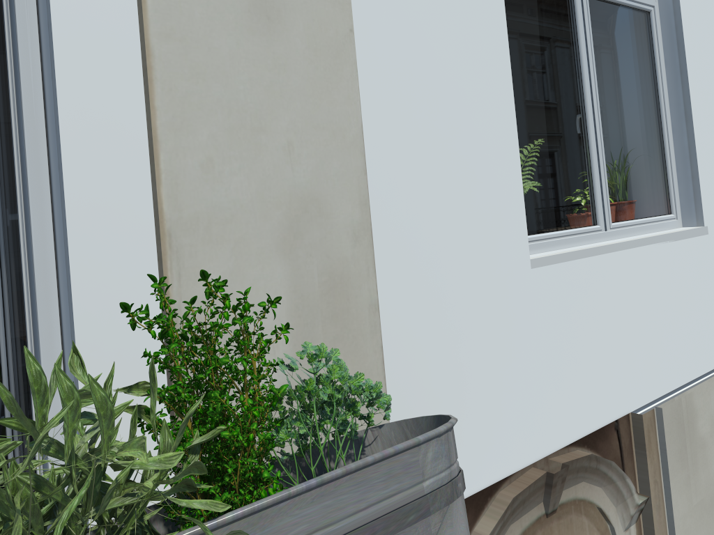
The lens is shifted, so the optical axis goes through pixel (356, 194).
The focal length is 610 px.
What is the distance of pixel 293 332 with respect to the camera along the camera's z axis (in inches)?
64.9

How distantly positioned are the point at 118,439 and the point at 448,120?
1.45 metres

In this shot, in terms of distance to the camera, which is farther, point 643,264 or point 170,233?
point 643,264

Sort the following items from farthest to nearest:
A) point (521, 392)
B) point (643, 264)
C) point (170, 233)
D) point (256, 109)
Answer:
1. point (643, 264)
2. point (521, 392)
3. point (256, 109)
4. point (170, 233)

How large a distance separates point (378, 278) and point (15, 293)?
4585 millimetres

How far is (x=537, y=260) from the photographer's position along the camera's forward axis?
2467 millimetres

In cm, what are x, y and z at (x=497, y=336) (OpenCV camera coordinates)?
(52, 53, 228)

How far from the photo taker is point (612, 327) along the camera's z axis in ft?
9.04

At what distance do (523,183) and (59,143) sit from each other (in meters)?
1.88

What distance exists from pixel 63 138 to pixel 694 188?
10.7 feet

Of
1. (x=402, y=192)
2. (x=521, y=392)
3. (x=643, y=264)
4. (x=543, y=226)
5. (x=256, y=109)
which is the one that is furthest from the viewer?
(x=643, y=264)

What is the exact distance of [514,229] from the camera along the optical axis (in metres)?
2.40

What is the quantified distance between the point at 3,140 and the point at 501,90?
4832 millimetres

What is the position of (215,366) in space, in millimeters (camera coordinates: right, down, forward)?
(-128, 157, 558)

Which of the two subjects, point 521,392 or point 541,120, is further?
point 541,120

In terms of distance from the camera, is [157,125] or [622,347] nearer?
[157,125]

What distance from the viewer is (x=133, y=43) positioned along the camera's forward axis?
60.7 inches

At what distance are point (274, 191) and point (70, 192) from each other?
50cm

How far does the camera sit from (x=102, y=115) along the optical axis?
1481 mm

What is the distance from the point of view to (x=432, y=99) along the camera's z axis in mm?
2177

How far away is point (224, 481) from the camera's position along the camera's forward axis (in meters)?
0.55

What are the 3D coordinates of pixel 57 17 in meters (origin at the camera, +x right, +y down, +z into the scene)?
(-0.70, -0.41, 1.44)

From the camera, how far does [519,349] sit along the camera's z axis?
2.35m
